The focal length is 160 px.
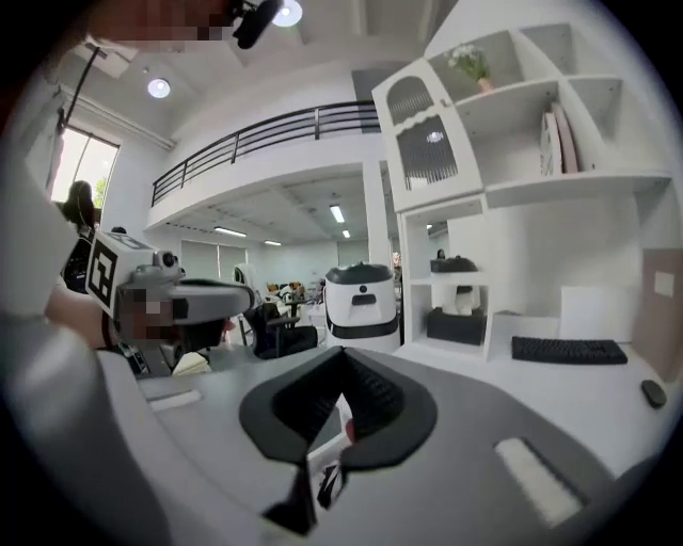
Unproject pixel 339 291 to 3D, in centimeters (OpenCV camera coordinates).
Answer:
(-3.9, 14.7, 111.5)

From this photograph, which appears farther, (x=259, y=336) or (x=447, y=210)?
(x=259, y=336)

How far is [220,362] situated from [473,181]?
2.356 meters

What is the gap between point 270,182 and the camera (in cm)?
201.4

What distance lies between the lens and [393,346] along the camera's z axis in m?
1.111

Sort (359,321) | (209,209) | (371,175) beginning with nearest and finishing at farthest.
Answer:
(359,321), (371,175), (209,209)

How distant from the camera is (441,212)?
51.0 centimetres

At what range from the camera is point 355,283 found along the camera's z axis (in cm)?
108.9

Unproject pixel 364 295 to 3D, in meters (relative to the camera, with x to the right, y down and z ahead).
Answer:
(0.130, 0.173, 1.086)

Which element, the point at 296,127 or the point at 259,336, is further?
the point at 296,127

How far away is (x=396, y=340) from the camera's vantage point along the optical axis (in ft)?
3.700

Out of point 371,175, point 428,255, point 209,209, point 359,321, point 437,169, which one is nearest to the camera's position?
point 437,169

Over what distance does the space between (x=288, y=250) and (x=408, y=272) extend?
198.25 inches

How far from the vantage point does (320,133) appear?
1.966 m

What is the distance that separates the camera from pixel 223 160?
2.024 m

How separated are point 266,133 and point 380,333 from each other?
3158mm

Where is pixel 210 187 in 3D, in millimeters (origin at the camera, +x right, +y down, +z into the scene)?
(-2136, -1326, 1945)

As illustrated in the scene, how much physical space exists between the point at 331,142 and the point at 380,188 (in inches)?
35.43

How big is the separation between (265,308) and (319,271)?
3.948 meters

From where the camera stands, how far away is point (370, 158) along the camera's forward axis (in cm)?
176.3

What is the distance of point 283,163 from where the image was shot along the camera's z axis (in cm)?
182.9

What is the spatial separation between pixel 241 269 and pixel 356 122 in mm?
2578

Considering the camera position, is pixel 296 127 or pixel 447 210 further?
pixel 296 127
